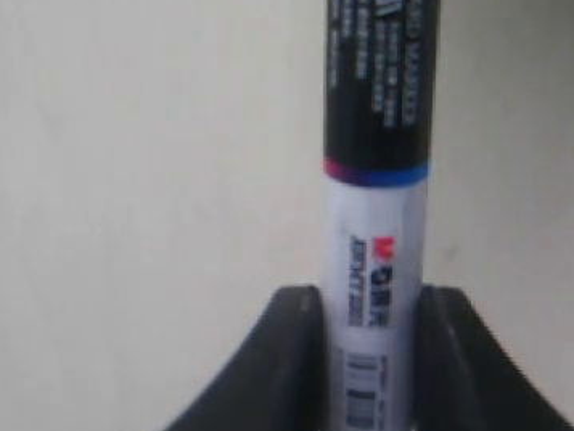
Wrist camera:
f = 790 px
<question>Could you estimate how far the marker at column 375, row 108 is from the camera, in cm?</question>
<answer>9.3 centimeters</answer>
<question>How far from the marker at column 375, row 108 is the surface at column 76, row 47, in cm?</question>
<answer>10.1 centimeters</answer>
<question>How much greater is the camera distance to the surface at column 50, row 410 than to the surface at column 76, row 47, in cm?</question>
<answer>3.5 centimeters</answer>
